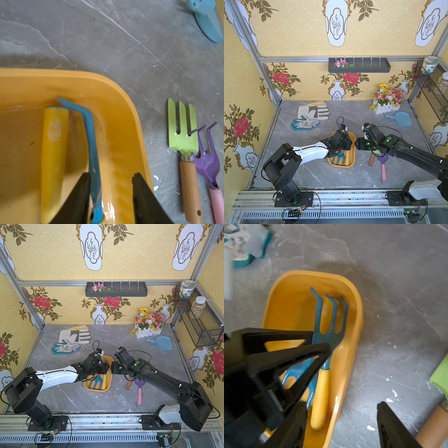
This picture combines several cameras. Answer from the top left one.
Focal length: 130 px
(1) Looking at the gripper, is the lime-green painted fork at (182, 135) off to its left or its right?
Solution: right
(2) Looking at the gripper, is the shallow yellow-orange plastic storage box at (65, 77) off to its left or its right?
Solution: left
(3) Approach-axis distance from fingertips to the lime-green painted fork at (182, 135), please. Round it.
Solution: 0.12 metres
